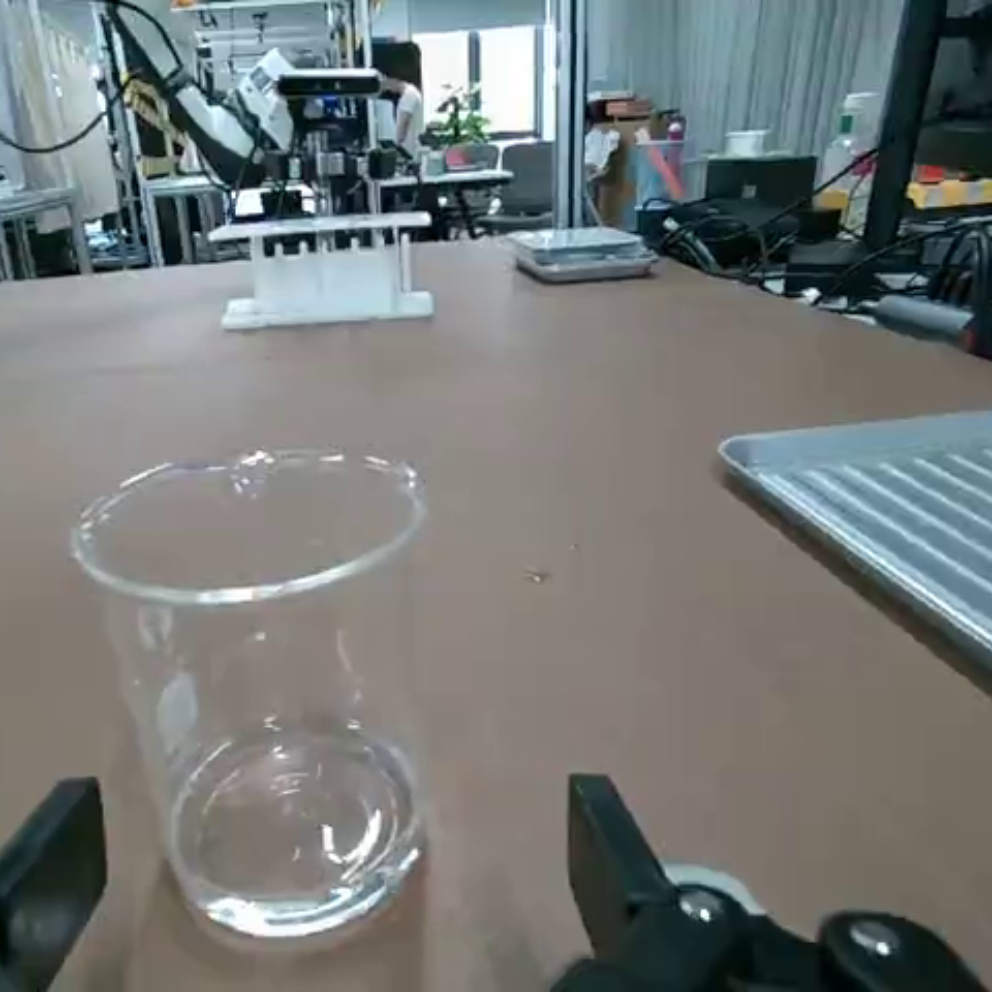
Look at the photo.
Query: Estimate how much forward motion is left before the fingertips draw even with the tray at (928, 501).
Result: Close to 217 mm.
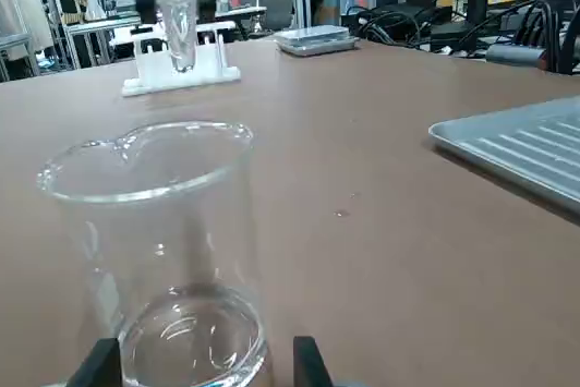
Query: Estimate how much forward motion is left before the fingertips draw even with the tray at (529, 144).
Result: Close to 199 mm.
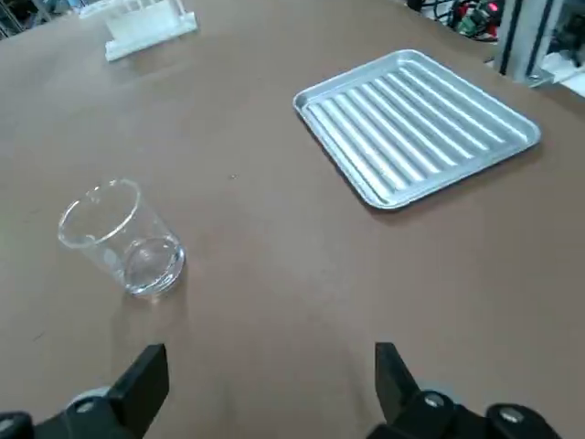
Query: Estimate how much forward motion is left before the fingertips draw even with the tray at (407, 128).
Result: Close to 281 mm.
